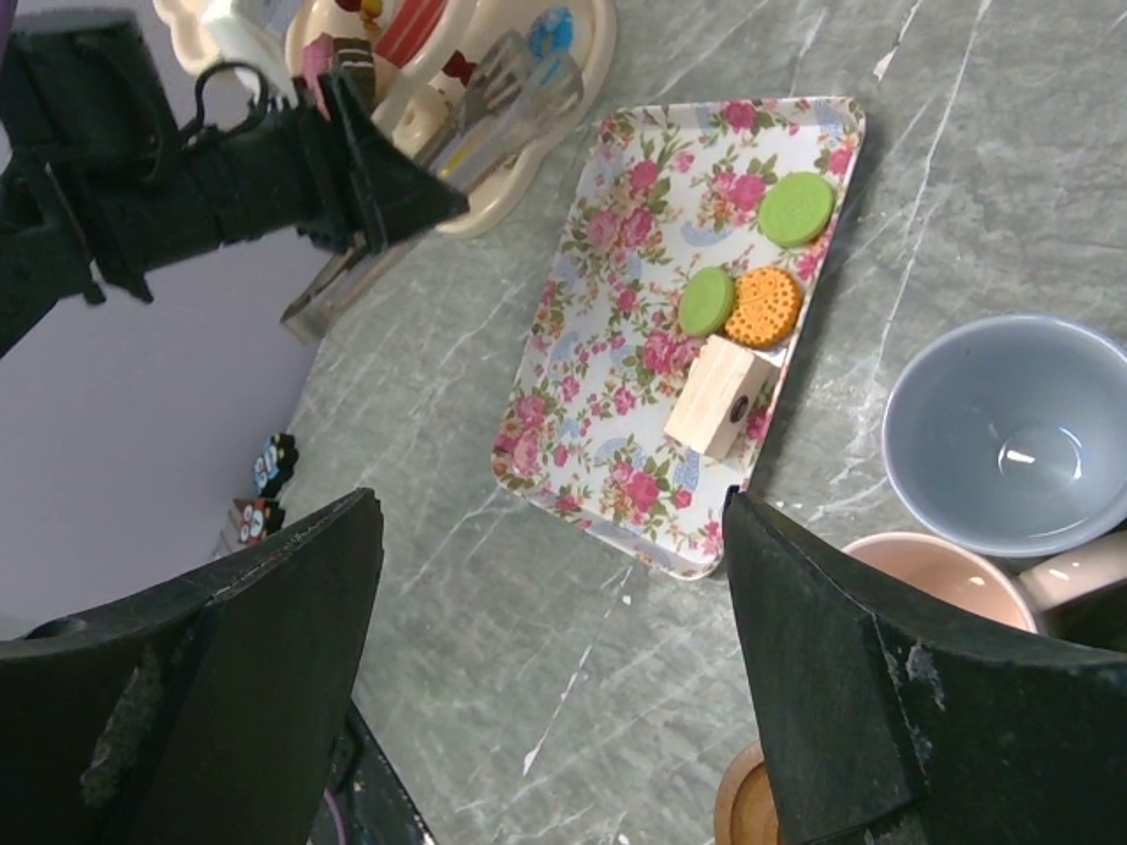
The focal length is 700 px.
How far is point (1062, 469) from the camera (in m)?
0.290
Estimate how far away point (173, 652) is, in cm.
7.3
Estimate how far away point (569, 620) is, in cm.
47.8
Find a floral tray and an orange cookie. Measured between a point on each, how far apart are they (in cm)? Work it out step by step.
Floral tray: pixel (675, 180), depth ≈ 48.2 cm
Orange cookie: pixel (768, 298), depth ≈ 40.4 cm
Difference across the image ≈ 10.5 cm
Depth difference = 48.2 − 40.4 = 7.8 cm
Total distance = √(difference across the image² + depth difference²) = √(10.5² + 7.8²) = 13.1 cm
